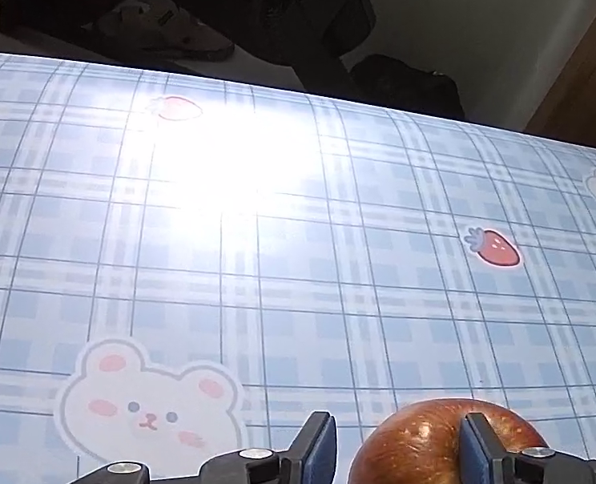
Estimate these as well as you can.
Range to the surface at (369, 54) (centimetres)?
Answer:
117.4
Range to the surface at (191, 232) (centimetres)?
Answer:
24.2
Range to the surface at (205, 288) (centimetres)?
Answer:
22.6
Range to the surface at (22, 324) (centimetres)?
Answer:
19.6
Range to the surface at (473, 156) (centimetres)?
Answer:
32.9
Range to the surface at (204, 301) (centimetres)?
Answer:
22.1
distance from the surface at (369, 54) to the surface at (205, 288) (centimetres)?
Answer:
104.5
